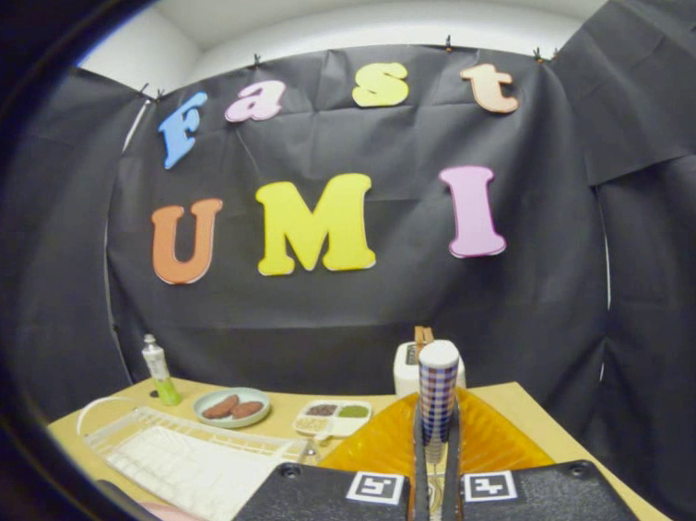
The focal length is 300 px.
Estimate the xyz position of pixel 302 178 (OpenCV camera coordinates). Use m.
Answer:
(-0.153, -0.287, 0.884)

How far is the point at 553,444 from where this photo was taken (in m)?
0.31

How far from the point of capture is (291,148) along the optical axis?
89.6 centimetres

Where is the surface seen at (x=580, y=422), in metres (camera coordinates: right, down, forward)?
(0.756, 0.670, 0.641)

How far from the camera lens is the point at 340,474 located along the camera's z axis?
6.5 centimetres

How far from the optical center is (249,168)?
2.977 feet

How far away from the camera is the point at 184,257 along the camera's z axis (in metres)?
0.91

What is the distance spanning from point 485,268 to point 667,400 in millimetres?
713

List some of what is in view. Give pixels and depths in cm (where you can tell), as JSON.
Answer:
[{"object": "orange plate", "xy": [383, 441]}, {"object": "small green dish", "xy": [232, 408], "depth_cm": 60.5}, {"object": "white dish rack", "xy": [189, 462]}, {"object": "wooden bench", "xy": [540, 415], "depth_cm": 41.3}, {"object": "white divided tray", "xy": [334, 415], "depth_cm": 57.2}, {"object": "bottle", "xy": [160, 369]}]

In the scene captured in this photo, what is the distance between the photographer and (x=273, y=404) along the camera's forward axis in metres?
0.67

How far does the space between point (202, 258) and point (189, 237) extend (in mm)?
105

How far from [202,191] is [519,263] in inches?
42.45

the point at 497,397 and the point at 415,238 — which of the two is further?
the point at 415,238

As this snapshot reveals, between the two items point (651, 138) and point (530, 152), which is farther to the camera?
point (530, 152)

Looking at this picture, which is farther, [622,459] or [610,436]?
[610,436]

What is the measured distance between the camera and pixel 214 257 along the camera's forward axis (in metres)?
0.90

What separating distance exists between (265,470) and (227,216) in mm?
804

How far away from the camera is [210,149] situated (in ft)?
3.06
